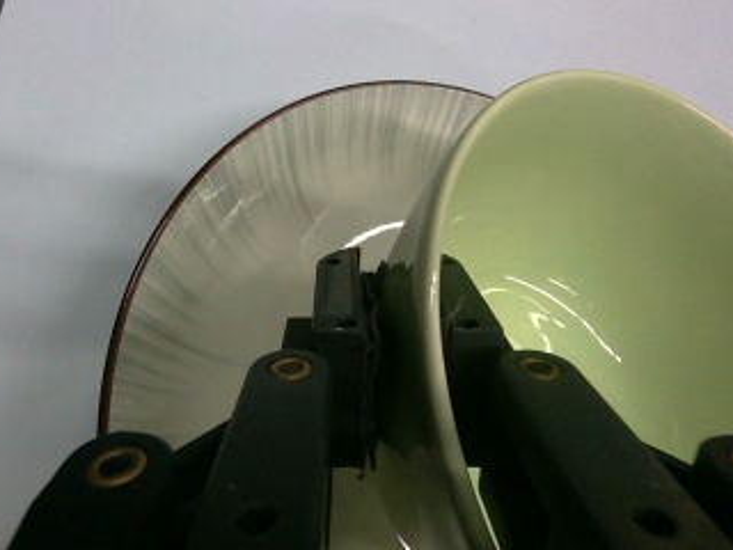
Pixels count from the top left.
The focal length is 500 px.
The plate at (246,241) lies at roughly 12.2 centimeters from the camera.
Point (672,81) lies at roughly 26.8 centimeters from the camera.
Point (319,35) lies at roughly 17.9 centimeters from the camera.
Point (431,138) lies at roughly 15.2 centimeters from the camera.
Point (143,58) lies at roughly 14.7 centimeters from the camera.
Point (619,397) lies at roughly 17.8 centimeters from the camera.
